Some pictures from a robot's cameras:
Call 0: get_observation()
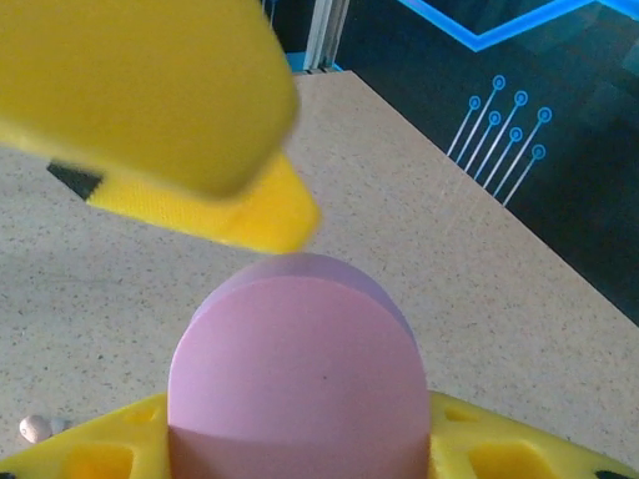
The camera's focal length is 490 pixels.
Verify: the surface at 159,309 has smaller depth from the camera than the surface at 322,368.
No.
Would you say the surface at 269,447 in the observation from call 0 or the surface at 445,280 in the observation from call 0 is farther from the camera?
The surface at 445,280 in the observation from call 0.
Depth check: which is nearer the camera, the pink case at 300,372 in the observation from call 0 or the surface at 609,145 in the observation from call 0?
The pink case at 300,372 in the observation from call 0.
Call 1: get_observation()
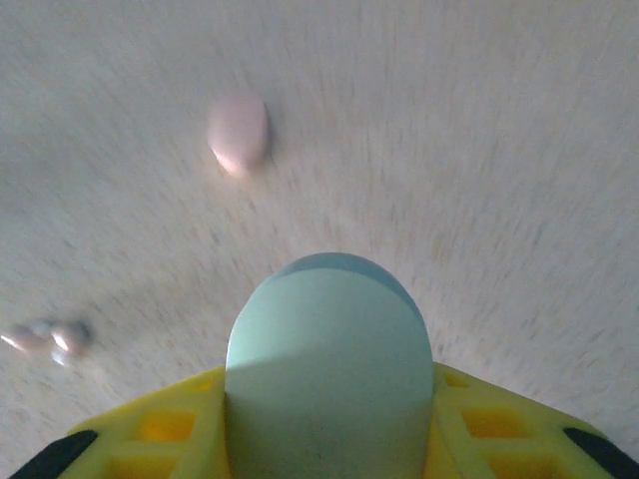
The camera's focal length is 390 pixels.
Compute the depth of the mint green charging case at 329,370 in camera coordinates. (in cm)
7.2cm.
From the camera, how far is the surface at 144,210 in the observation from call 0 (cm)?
10.4cm.
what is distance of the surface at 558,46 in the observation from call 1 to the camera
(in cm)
29.6cm.
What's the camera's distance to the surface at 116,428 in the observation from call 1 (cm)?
6.3cm.
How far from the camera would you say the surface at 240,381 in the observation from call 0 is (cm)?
7.0cm.
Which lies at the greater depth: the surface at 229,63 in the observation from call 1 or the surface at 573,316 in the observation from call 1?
The surface at 229,63 in the observation from call 1.
